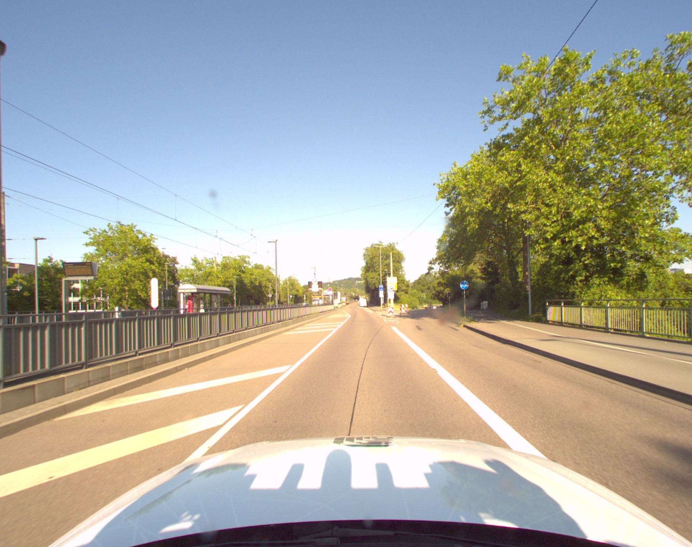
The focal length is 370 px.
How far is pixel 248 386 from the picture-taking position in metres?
6.69

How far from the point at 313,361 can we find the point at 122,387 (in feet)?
14.4

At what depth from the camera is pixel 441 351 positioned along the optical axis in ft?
36.6

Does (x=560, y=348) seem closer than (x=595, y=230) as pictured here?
Yes

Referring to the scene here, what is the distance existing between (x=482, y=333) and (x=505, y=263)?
823 inches

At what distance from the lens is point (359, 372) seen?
7792 mm

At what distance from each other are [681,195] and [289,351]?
17044 mm

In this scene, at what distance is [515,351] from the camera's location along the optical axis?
1169 cm

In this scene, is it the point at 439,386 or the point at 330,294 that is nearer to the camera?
the point at 439,386

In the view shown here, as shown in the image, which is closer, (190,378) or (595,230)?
(190,378)

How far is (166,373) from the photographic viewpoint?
306 inches

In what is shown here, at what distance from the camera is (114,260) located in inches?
1867

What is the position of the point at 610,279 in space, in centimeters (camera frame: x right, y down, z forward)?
(1295, 32, 1747)

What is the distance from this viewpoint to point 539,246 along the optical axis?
1617cm

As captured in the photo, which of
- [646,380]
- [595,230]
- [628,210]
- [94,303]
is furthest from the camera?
[94,303]

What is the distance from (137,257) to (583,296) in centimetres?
4886

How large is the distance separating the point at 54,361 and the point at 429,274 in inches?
2741

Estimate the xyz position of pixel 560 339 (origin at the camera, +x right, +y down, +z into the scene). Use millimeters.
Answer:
(7589, 2316, 12508)

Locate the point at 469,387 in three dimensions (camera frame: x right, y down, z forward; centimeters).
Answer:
(221, 203, 637)

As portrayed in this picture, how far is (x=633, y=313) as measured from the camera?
13.3 meters

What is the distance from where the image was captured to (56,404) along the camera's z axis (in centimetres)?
523

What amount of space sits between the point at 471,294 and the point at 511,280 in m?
23.9

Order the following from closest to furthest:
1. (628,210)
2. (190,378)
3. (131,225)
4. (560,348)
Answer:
(190,378) < (560,348) < (628,210) < (131,225)
